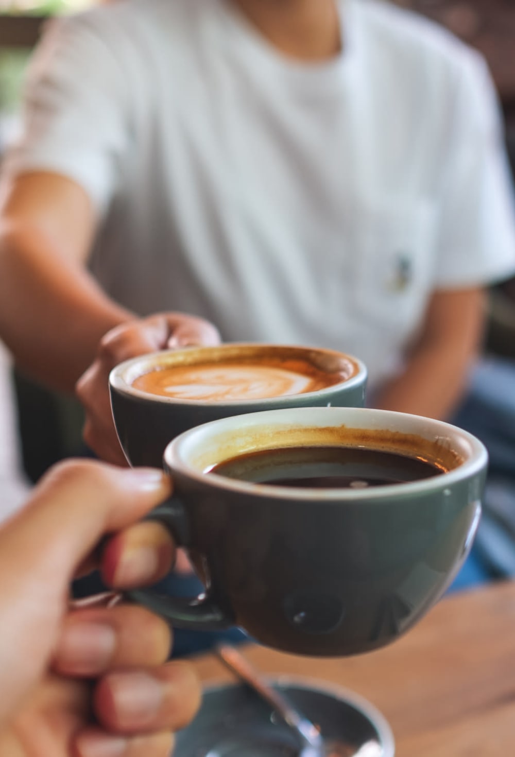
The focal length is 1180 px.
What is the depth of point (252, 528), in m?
0.352
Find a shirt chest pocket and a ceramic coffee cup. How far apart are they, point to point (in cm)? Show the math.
Shirt chest pocket: pixel (394, 263), depth ≈ 103.9 cm
Ceramic coffee cup: pixel (320, 531), depth ≈ 34.5 cm
Offset in the image plane ≈ 17.8 cm
Depth offset = 103.9 - 34.5 = 69.4 cm
Total distance = √(offset in the image plane² + depth offset²) = √(17.8² + 69.4²) = 71.6 cm
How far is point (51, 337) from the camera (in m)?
0.620
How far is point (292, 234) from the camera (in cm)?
99.9
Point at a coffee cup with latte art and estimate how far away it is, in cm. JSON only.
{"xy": [223, 389], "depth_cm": 45.9}
